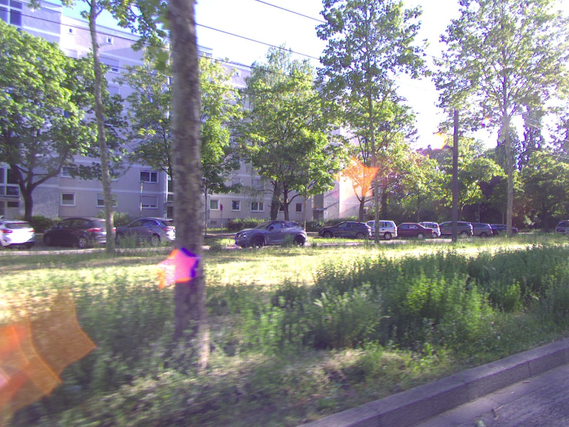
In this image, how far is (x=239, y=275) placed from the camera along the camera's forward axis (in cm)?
809

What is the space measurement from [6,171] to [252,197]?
2548 cm

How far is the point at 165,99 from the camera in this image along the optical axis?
284 centimetres

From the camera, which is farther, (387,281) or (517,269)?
(517,269)

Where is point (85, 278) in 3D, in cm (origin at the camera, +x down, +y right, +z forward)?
(124, -398, 712)

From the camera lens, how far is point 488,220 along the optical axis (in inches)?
2670

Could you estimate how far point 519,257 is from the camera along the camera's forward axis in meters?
7.47

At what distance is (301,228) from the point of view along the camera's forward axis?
20426 millimetres

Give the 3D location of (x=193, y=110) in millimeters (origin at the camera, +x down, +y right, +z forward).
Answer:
(-816, -747, 2959)

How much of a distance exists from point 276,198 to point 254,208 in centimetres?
747

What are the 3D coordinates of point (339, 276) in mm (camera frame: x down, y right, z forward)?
(967, 867, 5655)

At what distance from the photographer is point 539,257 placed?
6.88 metres

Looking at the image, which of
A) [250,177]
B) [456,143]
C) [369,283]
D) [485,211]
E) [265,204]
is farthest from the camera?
[485,211]

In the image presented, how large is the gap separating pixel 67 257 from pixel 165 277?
182 inches

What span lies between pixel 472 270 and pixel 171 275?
615cm

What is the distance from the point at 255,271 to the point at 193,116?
20.3ft

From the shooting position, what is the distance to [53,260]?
976 centimetres

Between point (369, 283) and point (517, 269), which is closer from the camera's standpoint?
point (369, 283)

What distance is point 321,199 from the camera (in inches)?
2004

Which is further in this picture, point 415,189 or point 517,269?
point 415,189

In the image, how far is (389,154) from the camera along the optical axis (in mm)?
34895

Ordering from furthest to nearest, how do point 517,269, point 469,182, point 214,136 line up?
point 469,182
point 214,136
point 517,269

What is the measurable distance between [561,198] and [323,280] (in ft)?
208
